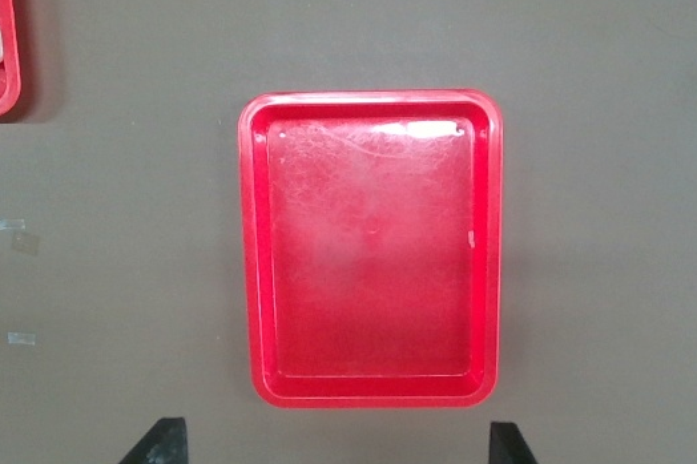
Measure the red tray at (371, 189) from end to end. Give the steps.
Real span ≈ 33.2 cm
Edge pixels: (370, 92), (370, 406)
Apparent span = 406 - 92 = 314 px
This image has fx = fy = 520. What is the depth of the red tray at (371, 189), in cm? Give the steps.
Distance = focal length × real span / apparent span = 520 × 33.2 / 314 = 55.0 cm
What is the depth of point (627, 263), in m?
0.560
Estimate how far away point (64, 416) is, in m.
0.602
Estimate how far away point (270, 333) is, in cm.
56.9
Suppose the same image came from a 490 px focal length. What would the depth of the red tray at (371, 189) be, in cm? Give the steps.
Distance = focal length × real span / apparent span = 490 × 33.2 / 314 = 51.8 cm
